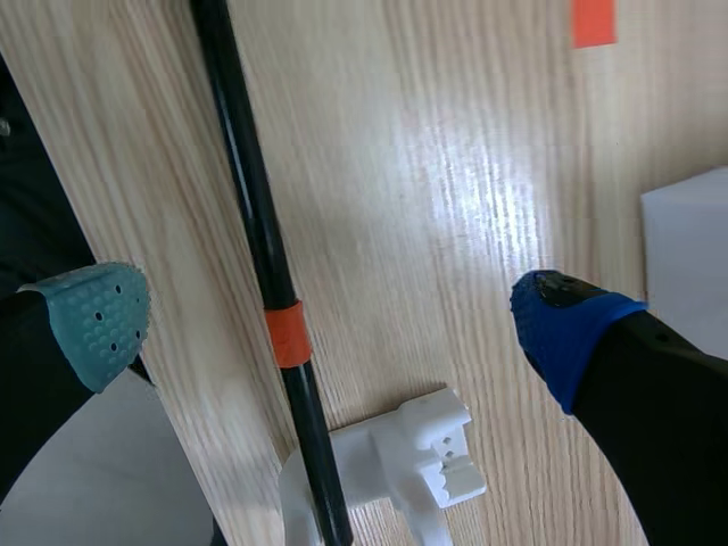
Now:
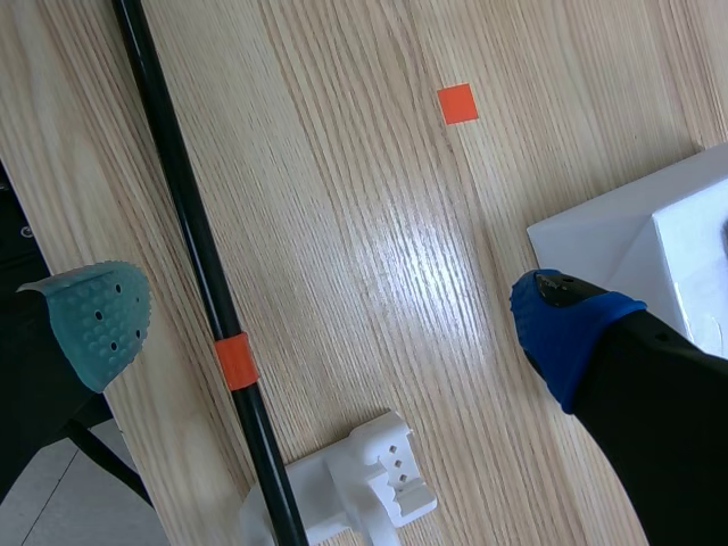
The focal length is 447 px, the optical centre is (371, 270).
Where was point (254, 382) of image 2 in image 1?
[307, 360]
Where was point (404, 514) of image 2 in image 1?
[451, 497]
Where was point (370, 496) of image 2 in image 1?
[422, 490]
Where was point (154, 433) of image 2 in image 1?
[190, 390]
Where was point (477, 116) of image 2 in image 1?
[615, 40]
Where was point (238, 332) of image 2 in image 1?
[292, 302]
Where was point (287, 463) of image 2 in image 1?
[330, 431]
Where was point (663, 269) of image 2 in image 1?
out of view
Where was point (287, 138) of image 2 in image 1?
[368, 50]
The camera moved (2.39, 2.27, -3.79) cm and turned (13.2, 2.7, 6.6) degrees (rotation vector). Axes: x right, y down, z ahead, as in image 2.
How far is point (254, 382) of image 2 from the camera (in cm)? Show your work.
In image 1: (307, 360)
Lens distortion: small
Corrected for the turn = (307, 360) rotated by (-13.2, -2.7, -6.6) degrees = (297, 484)
Shift in y = 484 - 382 = 102 px
Pixels from centre = 484 - 270 = 214 px
Depth = (focal length * move down - pixels from centre * move ahead) / shift = (447 * 2.27 - 214 * (-3.79)) / 102 = (1014.69 - (-811.06)) / 102 = 1825.75 / 102 = 17.9 cm
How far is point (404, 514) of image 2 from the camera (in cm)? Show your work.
In image 1: (451, 497)
Lens distortion: small
Corrected for the turn = (451, 497) rotated by (-13.2, -2.7, -6.6) degrees = (476, 631)
Shift in y = 631 - 514 = 117 px
Pixels from centre = 631 - 270 = 361 px
Depth = (focal length * move down - pixels from centre * move ahead) / shift = (447 * 2.27 - 361 * (-3.79)) / 117 = (1014.69 - (-1368.19)) / 117 = 2382.88 / 117 = 20.4 cm
